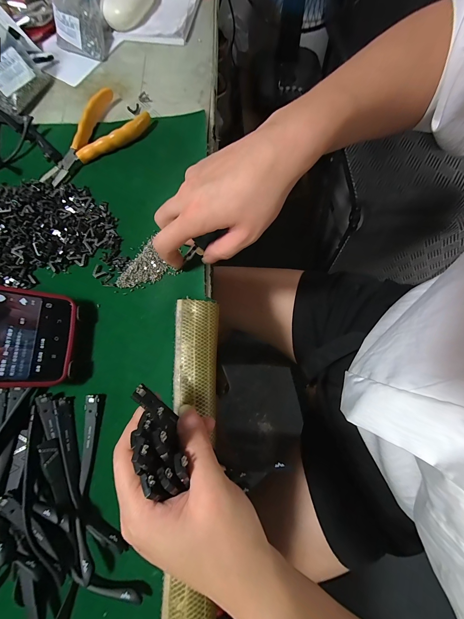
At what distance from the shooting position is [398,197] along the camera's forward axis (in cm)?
73.9

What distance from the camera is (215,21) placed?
15.08 inches

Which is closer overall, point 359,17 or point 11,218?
point 11,218

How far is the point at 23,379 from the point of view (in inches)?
8.32

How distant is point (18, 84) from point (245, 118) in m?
0.63

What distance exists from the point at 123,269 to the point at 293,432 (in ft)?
2.87

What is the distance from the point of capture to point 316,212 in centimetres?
130.4

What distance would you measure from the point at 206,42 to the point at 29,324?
43.5 centimetres

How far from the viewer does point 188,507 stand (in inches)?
5.98

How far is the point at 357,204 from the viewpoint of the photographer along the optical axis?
733mm

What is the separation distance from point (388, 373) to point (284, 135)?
20.2 cm

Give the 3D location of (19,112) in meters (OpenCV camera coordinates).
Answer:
(-0.276, -0.255, 0.340)

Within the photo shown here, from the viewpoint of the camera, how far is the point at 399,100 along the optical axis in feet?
0.71

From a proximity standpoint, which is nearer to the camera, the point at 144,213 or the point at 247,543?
the point at 247,543

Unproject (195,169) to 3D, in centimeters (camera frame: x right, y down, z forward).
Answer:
(-3.0, -11.6, 21.6)

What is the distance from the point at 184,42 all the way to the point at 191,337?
416 millimetres

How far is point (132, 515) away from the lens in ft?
0.49

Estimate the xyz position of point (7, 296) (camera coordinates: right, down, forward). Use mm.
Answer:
(-189, -11, 220)

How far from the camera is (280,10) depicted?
605 millimetres

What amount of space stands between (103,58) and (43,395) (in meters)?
0.45

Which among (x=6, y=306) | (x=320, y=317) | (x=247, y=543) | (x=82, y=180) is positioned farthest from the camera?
(x=320, y=317)

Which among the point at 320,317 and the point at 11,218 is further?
the point at 320,317

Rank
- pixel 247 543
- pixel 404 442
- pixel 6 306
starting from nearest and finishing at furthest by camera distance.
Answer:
pixel 247 543
pixel 404 442
pixel 6 306
